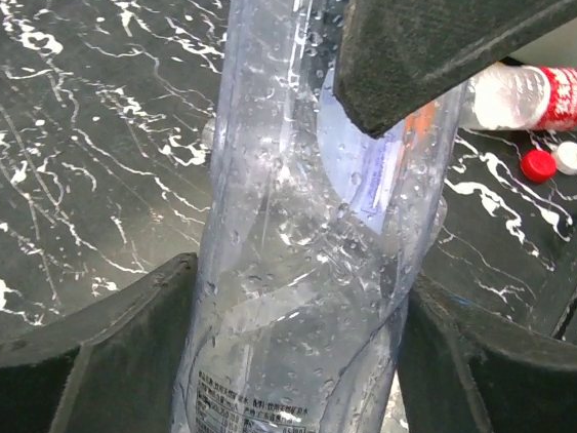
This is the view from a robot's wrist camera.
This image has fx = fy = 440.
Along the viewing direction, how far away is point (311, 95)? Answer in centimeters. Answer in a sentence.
The depth of point (311, 95) is 9.3 cm.

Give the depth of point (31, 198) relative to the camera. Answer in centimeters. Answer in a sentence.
From where the picture was taken, point (31, 198) is about 37.4 cm away.

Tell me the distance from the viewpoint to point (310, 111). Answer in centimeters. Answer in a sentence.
In this image, the depth of point (310, 111) is roughly 9.4 cm.

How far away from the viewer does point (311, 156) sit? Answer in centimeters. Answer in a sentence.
Point (311, 156) sits 9.5 cm from the camera.

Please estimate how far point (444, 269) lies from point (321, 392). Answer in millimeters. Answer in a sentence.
The distance separating point (444, 269) and point (321, 392) is roughly 312 mm.

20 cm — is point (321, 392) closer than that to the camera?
yes

